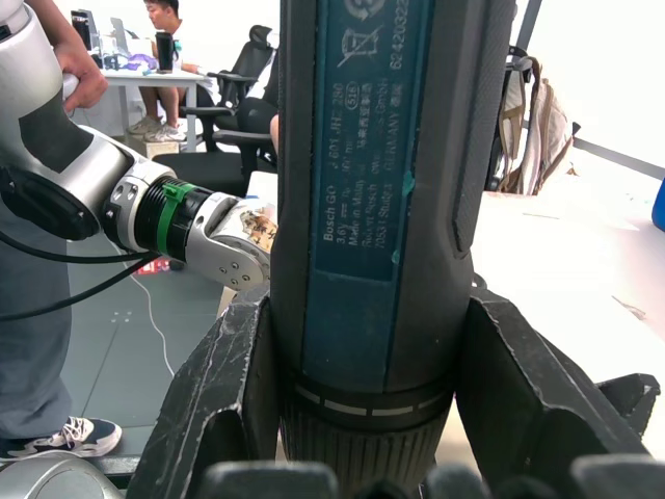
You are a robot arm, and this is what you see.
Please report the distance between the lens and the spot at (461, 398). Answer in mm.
80 mm
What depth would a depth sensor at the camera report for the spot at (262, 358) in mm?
68 mm
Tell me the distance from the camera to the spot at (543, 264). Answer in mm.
490 mm
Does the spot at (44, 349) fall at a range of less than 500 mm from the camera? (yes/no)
no
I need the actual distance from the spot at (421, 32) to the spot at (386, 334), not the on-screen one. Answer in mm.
45 mm
